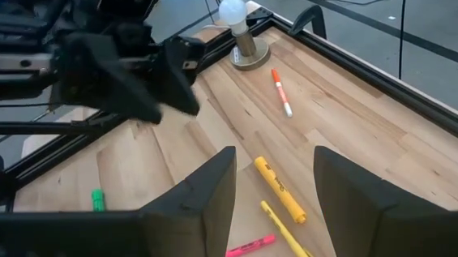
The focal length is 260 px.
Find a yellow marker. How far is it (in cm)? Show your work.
Position in the image: (278, 190)
Edges: (256, 158), (304, 222)
Span in pixels = sqrt((304 - 256)^2 + (222 - 158)^2) = 80 px
Physical span: about 12.2 cm
Depth = focal length * physical span / span in pixels = 260 * 12.2 / 80 = 39.6 cm
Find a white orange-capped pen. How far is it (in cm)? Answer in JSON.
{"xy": [280, 94], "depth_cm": 52.1}
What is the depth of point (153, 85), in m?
0.252
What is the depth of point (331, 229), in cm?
8.9
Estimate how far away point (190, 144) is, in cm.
51.5
